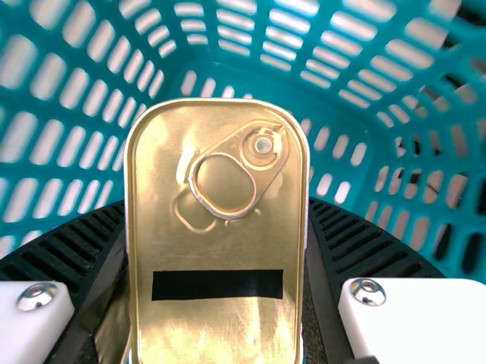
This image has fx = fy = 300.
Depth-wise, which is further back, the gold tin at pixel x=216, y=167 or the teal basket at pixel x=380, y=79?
The teal basket
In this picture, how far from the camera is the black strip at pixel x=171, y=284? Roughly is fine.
9 cm
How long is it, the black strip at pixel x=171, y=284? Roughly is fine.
4 cm
